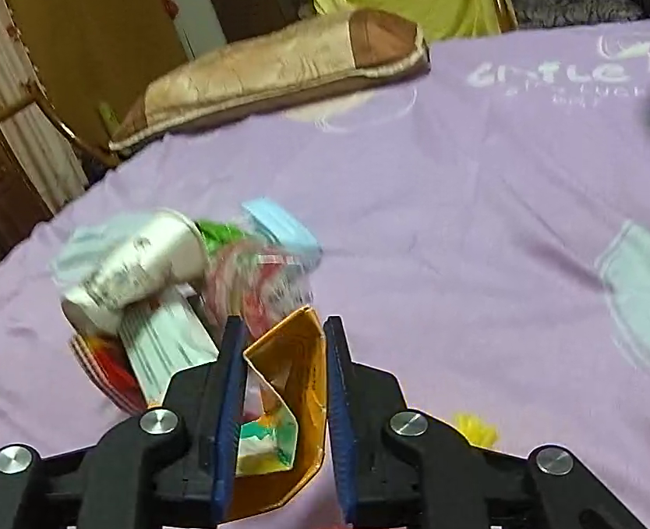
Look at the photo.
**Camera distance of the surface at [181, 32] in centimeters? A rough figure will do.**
Roughly 259 cm.

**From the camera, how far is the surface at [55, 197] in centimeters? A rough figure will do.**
Roughly 191 cm.

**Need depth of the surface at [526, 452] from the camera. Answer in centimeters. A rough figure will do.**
Roughly 21 cm.

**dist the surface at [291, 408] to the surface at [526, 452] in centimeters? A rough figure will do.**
Roughly 14 cm.

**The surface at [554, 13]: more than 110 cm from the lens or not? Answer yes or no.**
Yes.

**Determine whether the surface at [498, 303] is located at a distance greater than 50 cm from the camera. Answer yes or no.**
No.

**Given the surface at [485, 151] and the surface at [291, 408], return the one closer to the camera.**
The surface at [291, 408].

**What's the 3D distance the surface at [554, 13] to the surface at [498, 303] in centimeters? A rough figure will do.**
Roughly 273 cm.

